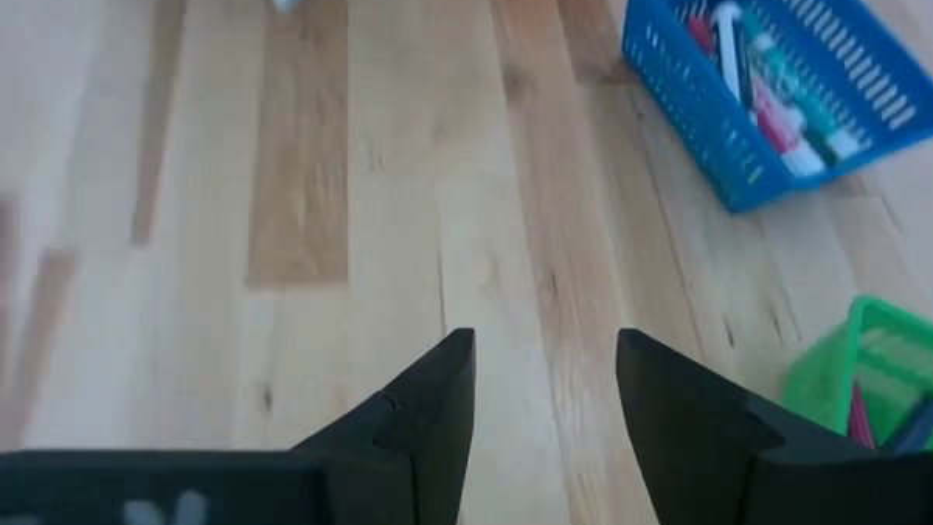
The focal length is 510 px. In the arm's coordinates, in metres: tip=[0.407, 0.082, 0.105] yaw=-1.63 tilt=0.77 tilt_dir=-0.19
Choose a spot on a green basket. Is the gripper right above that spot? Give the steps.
Green basket: at (908, 358)
Spot straight below the gripper: (492, 409)
Error right in the image ~ 0.170 m
Error up in the image ~ 0.018 m
Image right, in the arm's axes = (cos(yaw), sin(yaw)) = (cos(-1.63), sin(-1.63)) = (-0.059, -0.998)
Image up, in the arm's axes = (-sin(yaw), cos(yaw)) = (0.998, -0.059)
Move = error right * image right + error up * image up = 0.170 * (-0.059, -0.998) + 0.018 * (0.998, -0.059) = (0.008, -0.171) m
New position = tip + move = (0.407, 0.082) + (0.008, -0.171) = (0.415, -0.089) m
Distance to move = sqrt(0.008**2 + (-0.171)**2) = 0.171 m
Lined up (within 0.02 m)? 0.171 >= 0.02, so no
